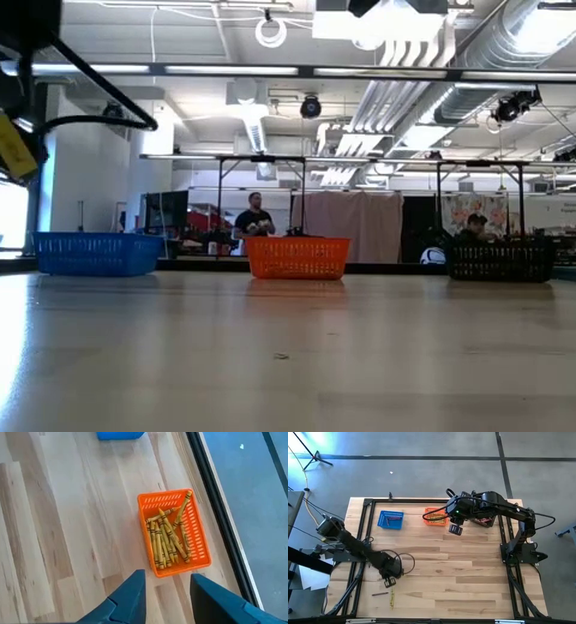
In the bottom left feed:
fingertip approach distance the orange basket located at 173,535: 13.4 inches
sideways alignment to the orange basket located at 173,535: right by 1.3 inches
